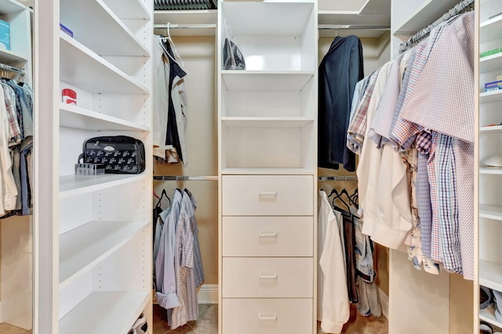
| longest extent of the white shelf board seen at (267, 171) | 1.6 feet |
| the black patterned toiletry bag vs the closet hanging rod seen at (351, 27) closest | the black patterned toiletry bag |
